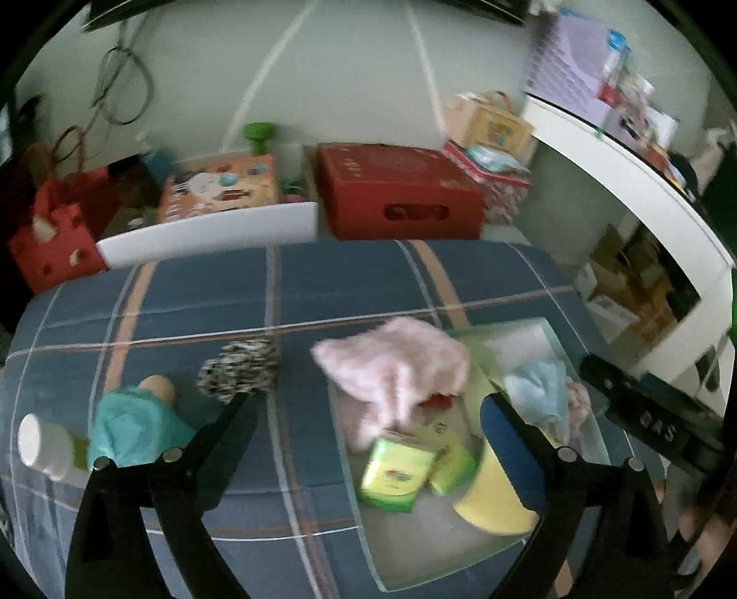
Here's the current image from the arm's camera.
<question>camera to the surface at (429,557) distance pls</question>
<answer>About 7.0 inches.</answer>
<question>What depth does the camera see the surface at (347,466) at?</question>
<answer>About 8.8 inches.</answer>
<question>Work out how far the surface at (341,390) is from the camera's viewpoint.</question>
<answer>About 10.3 inches.</answer>
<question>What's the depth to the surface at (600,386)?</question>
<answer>About 5.0 inches.</answer>
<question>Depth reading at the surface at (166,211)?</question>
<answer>About 15.5 inches.</answer>
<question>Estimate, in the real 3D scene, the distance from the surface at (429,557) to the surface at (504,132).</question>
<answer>About 33.1 inches.</answer>
